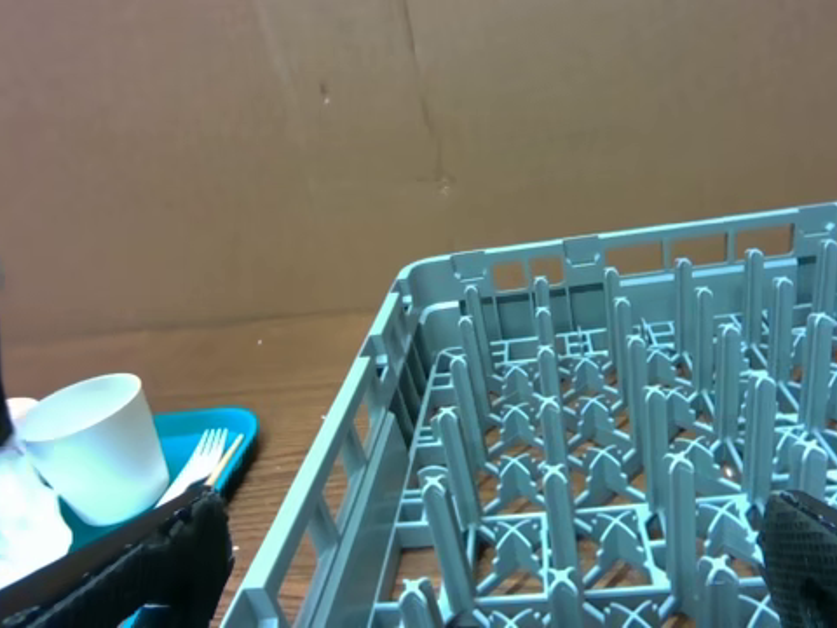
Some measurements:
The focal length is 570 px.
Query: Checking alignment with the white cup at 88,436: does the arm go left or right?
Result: left
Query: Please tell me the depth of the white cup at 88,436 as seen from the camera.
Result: approx. 0.343 m
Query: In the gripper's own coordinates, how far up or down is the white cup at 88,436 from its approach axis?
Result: down 0.141 m
